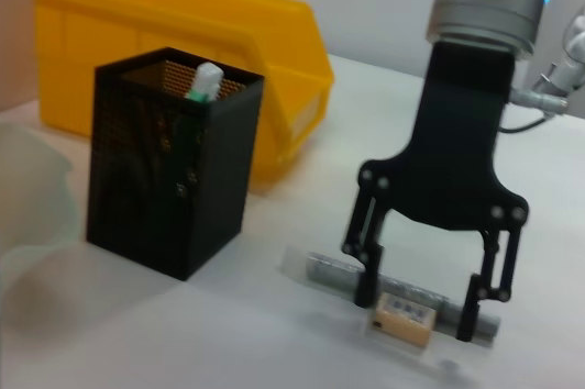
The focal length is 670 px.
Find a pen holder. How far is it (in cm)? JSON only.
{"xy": [172, 155], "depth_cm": 35.9}
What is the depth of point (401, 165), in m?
0.316
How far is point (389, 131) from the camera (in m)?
0.668
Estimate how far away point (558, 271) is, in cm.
46.4
